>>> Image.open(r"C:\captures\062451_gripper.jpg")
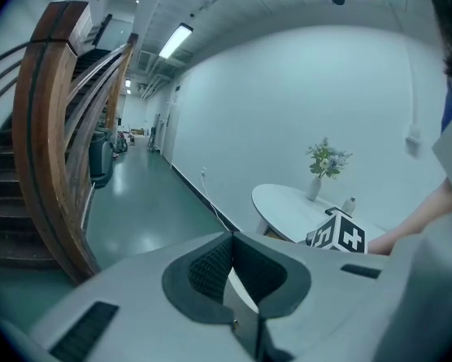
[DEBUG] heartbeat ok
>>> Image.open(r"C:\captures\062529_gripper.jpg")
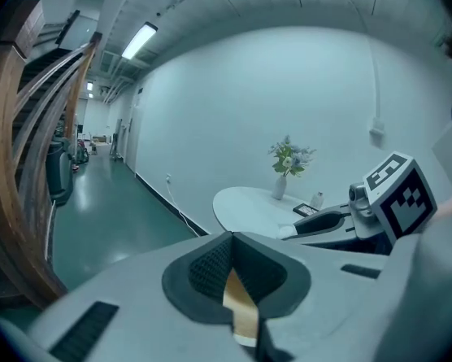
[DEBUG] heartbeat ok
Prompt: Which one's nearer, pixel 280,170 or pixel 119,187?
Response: Pixel 280,170

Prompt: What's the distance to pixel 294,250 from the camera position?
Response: Approximately 0.2 feet

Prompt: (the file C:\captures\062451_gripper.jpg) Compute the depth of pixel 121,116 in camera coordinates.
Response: Approximately 9.7 feet

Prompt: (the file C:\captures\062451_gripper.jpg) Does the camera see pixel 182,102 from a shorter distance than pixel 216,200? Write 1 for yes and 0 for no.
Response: 0

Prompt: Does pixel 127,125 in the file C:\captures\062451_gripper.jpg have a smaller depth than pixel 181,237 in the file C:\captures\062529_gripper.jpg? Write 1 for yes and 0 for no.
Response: 0

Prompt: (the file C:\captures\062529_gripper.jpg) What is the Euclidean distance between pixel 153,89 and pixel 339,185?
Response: Approximately 9.1 feet

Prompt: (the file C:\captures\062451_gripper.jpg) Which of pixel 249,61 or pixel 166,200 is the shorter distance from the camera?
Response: Pixel 249,61

